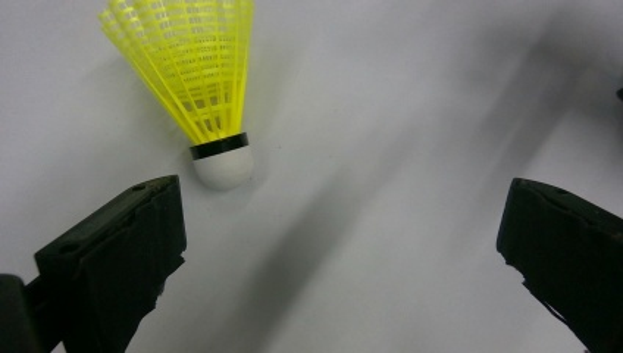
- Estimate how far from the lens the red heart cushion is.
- I'd need a view that shows the red heart cushion, and this one doesn't.
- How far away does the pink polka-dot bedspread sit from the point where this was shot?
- I can't find the pink polka-dot bedspread in this picture.
